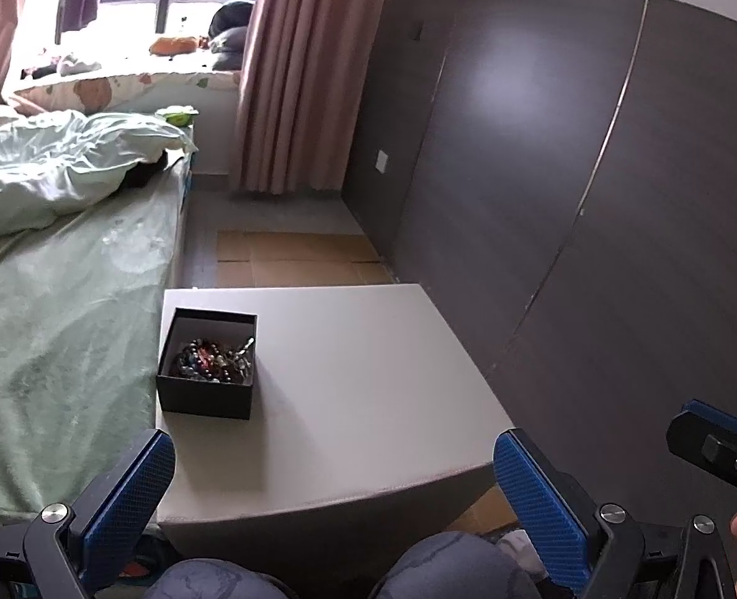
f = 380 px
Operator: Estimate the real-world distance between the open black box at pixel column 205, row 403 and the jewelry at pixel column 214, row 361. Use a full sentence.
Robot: As the crow flies, the open black box at pixel column 205, row 403 to the jewelry at pixel column 214, row 361 is 52 mm.
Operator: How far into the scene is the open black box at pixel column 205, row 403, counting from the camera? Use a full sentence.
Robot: Looking through the camera, the open black box at pixel column 205, row 403 is about 362 mm away.
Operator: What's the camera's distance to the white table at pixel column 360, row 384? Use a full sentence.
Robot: The white table at pixel column 360, row 384 has a depth from the camera of 474 mm.
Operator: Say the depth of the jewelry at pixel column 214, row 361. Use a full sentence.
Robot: In this image, the depth of the jewelry at pixel column 214, row 361 is roughly 396 mm.
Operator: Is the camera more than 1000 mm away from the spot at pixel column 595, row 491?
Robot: No
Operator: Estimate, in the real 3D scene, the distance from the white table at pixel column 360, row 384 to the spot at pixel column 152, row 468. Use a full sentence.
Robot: The straight-line distance between the white table at pixel column 360, row 384 and the spot at pixel column 152, row 468 is 397 mm.
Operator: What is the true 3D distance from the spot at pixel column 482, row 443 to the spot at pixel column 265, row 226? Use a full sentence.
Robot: The estimated distance from the spot at pixel column 265, row 226 to the spot at pixel column 482, row 443 is 1435 mm.
